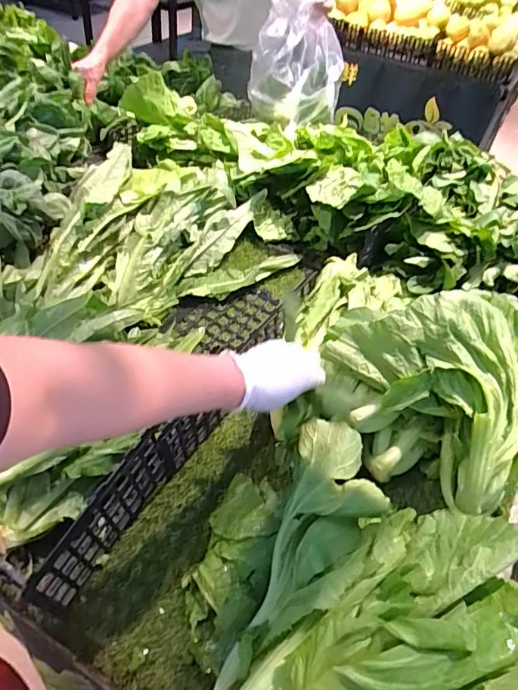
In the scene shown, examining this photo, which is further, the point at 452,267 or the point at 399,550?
the point at 452,267

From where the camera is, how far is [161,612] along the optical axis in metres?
0.556

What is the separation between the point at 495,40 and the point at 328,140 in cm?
132.3

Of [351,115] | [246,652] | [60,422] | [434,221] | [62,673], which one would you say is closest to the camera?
[60,422]

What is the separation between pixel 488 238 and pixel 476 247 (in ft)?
0.284

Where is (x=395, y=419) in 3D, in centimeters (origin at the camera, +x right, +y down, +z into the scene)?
(18.0, 9.8, 64.2)

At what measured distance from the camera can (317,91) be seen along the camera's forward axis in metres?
1.150

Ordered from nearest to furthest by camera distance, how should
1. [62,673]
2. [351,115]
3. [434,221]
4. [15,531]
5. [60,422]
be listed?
[60,422]
[15,531]
[62,673]
[434,221]
[351,115]

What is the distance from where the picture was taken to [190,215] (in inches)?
33.99

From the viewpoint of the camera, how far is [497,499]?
605 millimetres

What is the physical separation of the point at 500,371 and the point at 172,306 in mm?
505

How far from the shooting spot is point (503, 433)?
584 millimetres

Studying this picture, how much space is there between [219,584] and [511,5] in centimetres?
267.4

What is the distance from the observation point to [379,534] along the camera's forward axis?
51.9 centimetres

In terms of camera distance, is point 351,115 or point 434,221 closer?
point 434,221

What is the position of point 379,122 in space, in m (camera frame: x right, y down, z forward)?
(0.576, -1.059, 2.296)

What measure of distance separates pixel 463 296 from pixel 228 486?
38.1cm

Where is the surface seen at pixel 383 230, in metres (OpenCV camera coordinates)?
(0.225, -0.208, 0.877)

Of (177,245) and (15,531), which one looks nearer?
(15,531)

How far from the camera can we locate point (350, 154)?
118.6 centimetres

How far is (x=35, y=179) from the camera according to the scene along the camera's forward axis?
0.752 meters

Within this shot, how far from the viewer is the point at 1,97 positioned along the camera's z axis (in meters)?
0.838

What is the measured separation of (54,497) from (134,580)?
0.452 ft
